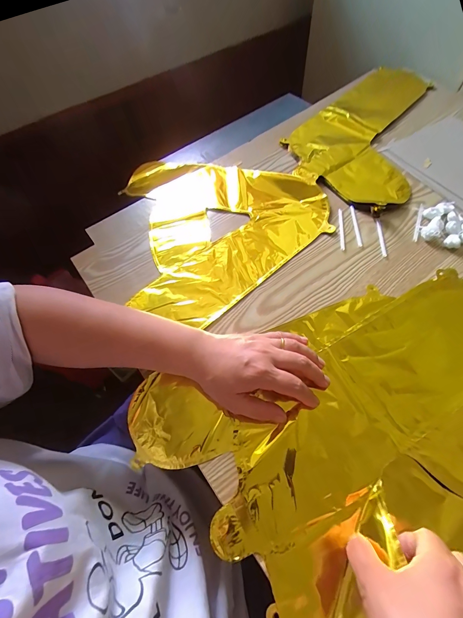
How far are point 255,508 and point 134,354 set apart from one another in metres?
0.19

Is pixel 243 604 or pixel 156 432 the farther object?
pixel 243 604

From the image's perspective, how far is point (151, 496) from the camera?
34.4 cm

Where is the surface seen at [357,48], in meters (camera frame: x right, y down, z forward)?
(0.460, -0.946, 1.014)

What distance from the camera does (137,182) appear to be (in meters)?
0.55

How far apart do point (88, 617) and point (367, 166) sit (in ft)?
2.12

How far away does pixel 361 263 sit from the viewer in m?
0.40

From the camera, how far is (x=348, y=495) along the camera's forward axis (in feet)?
0.87

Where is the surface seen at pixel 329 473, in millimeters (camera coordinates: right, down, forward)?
(97, 163, 276)

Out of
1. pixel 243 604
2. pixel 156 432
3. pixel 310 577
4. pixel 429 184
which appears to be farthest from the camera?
pixel 429 184

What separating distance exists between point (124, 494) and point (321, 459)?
0.23 meters

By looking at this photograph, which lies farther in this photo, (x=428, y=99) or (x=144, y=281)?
(x=428, y=99)

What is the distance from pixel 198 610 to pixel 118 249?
1.421ft

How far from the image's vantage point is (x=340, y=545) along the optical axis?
0.25 m

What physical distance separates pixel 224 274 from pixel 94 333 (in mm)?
193

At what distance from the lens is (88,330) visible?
0.927ft

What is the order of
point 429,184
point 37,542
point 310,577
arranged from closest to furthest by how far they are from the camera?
point 37,542, point 310,577, point 429,184

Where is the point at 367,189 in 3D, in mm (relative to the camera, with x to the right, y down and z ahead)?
(230, -202, 471)

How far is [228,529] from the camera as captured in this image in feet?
0.84

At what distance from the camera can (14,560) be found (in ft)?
0.53

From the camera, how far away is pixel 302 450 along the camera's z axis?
287 mm

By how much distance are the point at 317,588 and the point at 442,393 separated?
0.737 ft

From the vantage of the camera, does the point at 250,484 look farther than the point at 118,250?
No
